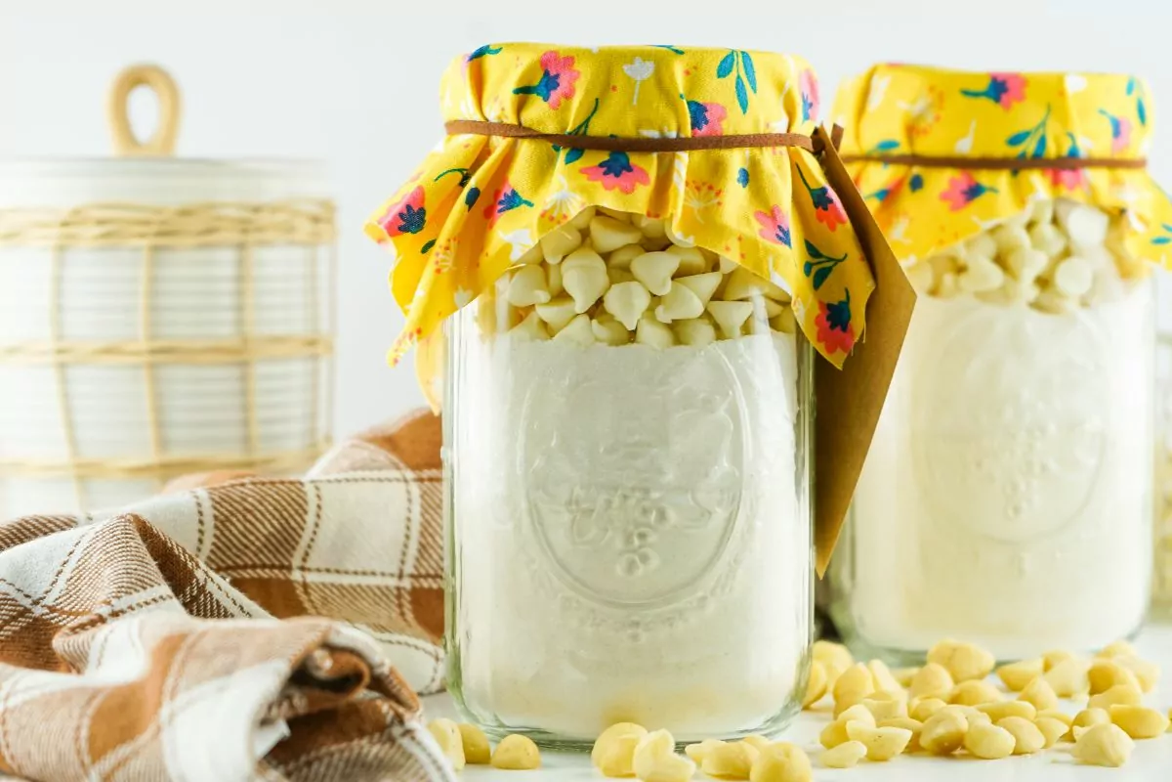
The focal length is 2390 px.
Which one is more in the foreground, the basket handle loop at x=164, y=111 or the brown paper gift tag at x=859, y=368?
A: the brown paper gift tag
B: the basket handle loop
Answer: A
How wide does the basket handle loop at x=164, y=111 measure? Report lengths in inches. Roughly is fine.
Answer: 1 inch
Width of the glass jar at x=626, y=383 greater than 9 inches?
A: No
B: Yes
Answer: A
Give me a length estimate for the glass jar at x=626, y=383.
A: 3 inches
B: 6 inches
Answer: B
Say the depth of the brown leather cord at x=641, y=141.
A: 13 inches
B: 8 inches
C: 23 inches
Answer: C
